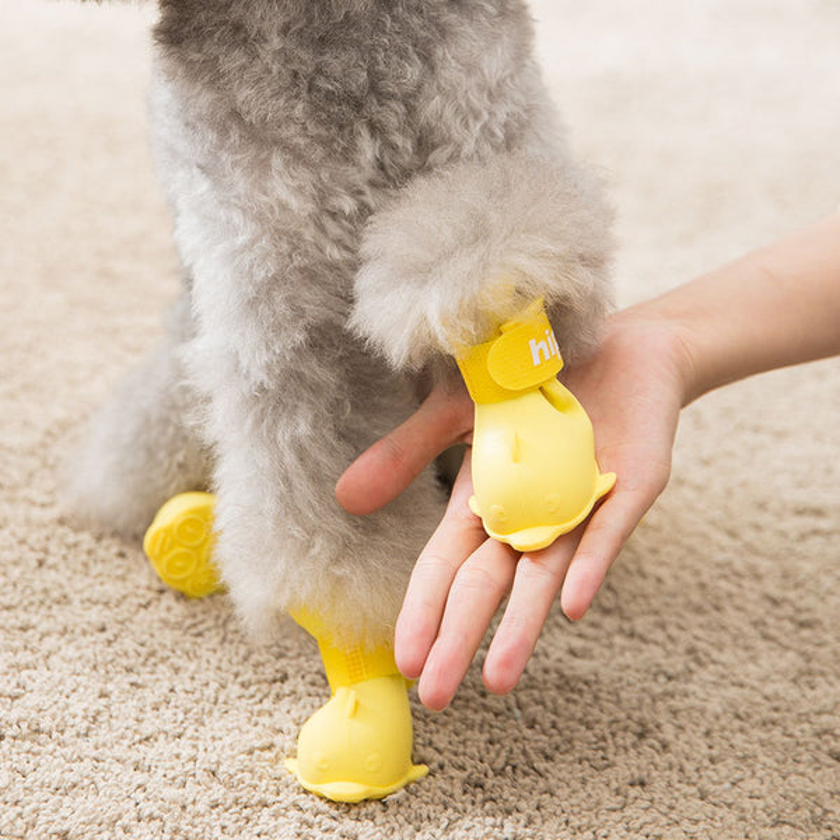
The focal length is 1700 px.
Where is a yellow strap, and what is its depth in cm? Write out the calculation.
Location: (513, 357)
Edges: (468, 389), (552, 329)
Size in the image = sqrt((552 - 468)^2 + (389 - 329)^2) = 103 px
Real size ≈ 3.7 cm
Depth = focal length * real size / size in the image = 1700 * 3.7 / 103 = 61.1 cm
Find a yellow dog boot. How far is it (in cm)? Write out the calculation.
Location: (529, 437)
Edges: (513, 319), (543, 546)
Size in the image = sqrt((543 - 513)^2 + (546 - 319)^2) = 229 px
Real size ≈ 8.3 cm
Depth = focal length * real size / size in the image = 1700 * 8.3 / 229 = 61.6 cm
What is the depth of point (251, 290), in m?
0.62
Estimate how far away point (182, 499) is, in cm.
75.2
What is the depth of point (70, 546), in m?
0.80
